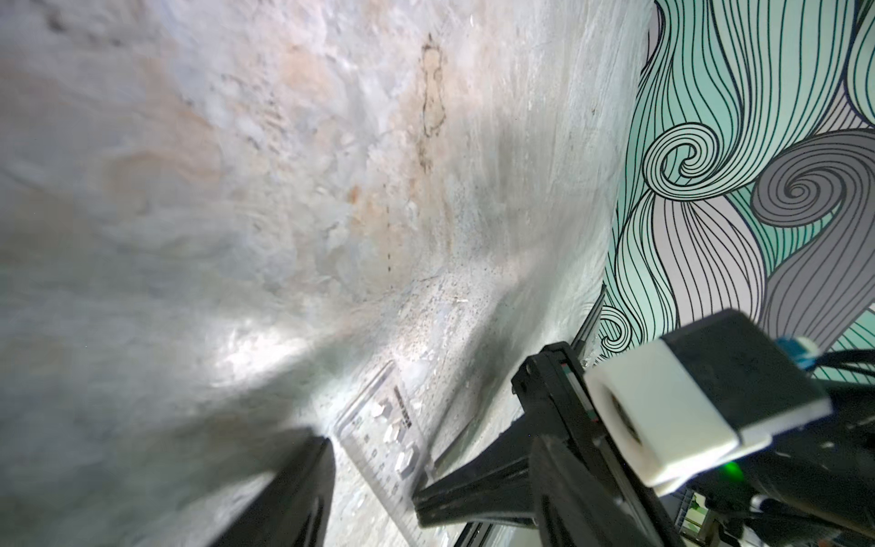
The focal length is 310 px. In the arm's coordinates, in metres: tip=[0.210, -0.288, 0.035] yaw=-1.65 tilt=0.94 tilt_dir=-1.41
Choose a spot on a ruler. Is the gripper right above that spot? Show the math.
Ruler: at (378, 431)
Going straight down, the gripper lands at: (366, 411)
Gap right in the image: about 0.006 m
Gap up in the image: about -0.014 m
Image right, in the arm's axes = (cos(yaw), sin(yaw)) = (cos(-1.65), sin(-1.65)) = (-0.079, -0.997)
Image up, in the arm's axes = (-sin(yaw), cos(yaw)) = (0.997, -0.079)
Move = gap right * image right + gap up * image up = 0.006 * (-0.079, -0.997) + (-0.014) * (0.997, -0.079) = (-0.014, -0.005) m
Target = tip + move = (0.210, -0.288) + (-0.014, -0.005) = (0.196, -0.293) m
Distance to move = sqrt((-0.014)^2 + (-0.005)^2) = 0.015 m
Lined up (within 0.02 m)? 0.015 < 0.02, so yes
